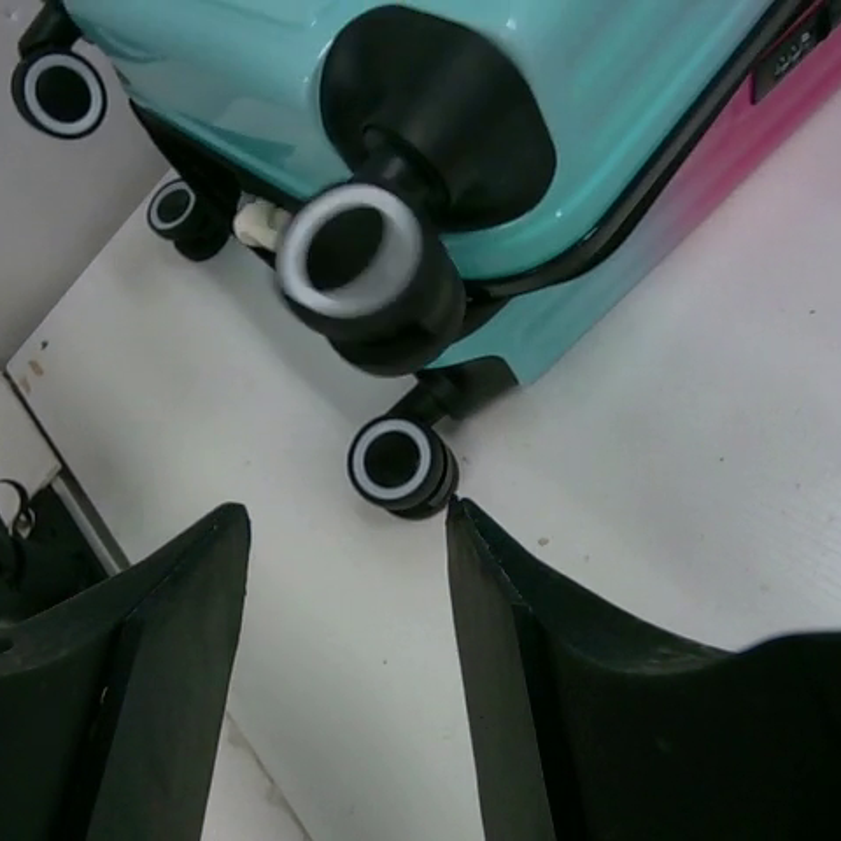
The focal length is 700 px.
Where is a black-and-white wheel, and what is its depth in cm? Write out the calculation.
Location: (58, 88)
Endpoints: (13, 94), (106, 94)
Span in the image = 106 − 13 = 93 px
Actual span ≈ 3.2 cm
Depth = focal length × actual span ÷ span in the image = 700 × 3.2 ÷ 93 = 24.1 cm
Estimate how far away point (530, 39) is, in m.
0.219
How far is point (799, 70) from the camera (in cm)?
36.6
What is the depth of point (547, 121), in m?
0.240
